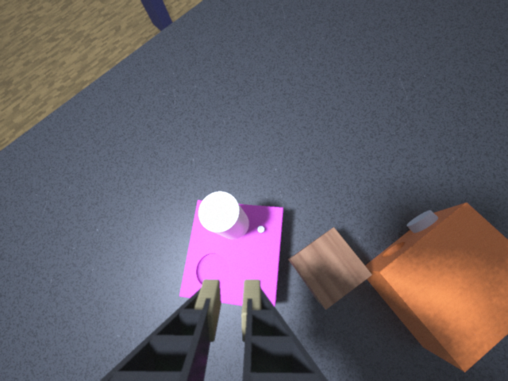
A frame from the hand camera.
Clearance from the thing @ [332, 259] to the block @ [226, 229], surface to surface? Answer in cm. 1
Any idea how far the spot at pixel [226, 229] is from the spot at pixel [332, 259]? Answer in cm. 9
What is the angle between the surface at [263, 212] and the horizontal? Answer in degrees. 0
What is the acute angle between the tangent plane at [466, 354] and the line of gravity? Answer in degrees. 90
